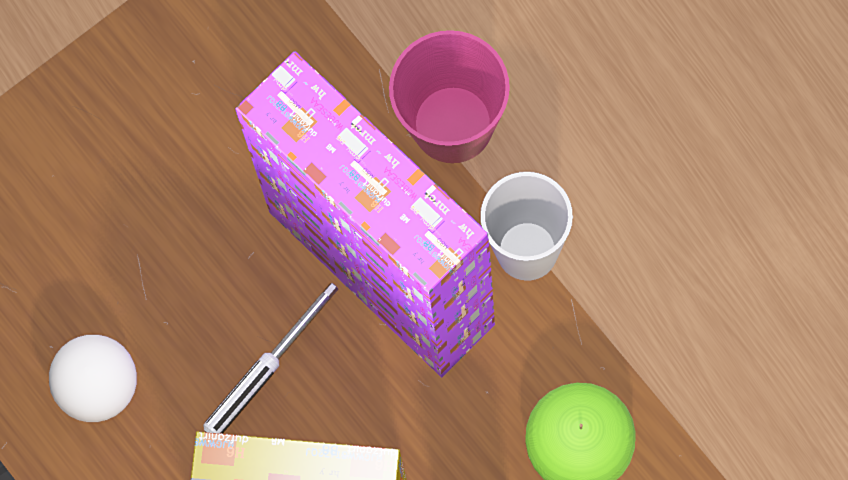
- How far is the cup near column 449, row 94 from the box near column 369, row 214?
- 33 cm
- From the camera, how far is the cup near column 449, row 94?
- 250 cm
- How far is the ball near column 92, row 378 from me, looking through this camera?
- 239 cm
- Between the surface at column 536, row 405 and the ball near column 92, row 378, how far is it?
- 33 cm
